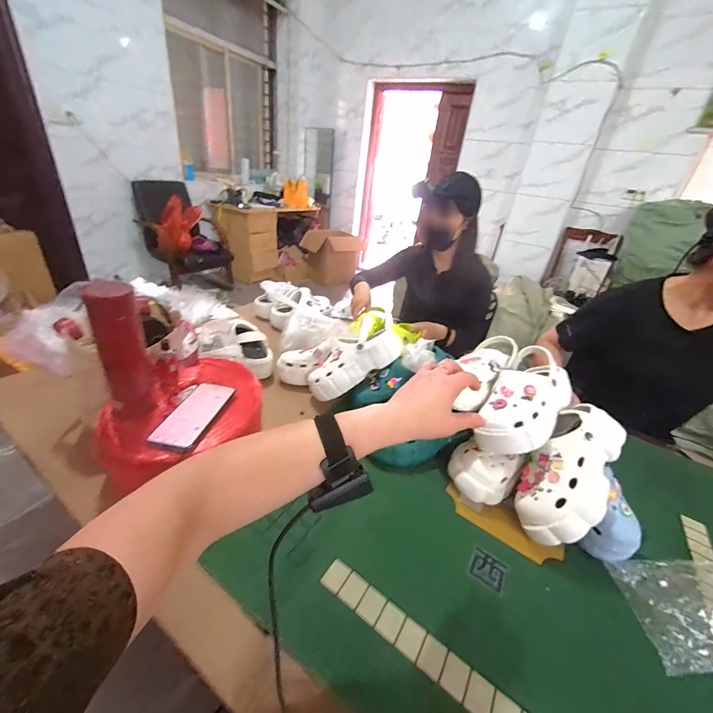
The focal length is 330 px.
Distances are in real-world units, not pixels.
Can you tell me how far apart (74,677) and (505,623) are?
519 millimetres

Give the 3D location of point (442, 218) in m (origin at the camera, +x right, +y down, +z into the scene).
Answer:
(0.327, -0.528, 1.257)

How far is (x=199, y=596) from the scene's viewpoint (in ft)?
1.23

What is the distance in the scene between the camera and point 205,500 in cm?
27.5

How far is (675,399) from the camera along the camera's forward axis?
995mm

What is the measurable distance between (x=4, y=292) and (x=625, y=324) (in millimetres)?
2653

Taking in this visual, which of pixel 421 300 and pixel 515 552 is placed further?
pixel 421 300

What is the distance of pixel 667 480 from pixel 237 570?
106.1 cm

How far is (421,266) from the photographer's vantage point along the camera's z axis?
135.6cm

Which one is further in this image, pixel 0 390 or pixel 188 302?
pixel 188 302

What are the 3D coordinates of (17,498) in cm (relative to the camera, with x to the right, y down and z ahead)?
(-137.7, 57.6, 133.3)

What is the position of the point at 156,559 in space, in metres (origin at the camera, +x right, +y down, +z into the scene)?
(-0.151, 0.153, 0.247)

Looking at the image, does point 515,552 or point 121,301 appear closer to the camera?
point 121,301

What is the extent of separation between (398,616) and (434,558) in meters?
0.12

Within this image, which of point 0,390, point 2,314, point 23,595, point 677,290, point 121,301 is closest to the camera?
point 23,595

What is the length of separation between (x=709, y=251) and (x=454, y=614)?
1.01m

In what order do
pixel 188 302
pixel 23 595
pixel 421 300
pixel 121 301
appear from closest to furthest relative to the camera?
pixel 23 595 < pixel 121 301 < pixel 188 302 < pixel 421 300

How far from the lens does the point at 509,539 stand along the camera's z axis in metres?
0.59

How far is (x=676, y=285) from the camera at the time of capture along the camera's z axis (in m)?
0.90

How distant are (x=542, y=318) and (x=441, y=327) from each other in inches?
60.90

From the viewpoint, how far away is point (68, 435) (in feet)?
2.16

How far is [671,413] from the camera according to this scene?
101.0 cm

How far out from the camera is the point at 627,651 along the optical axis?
46.6cm
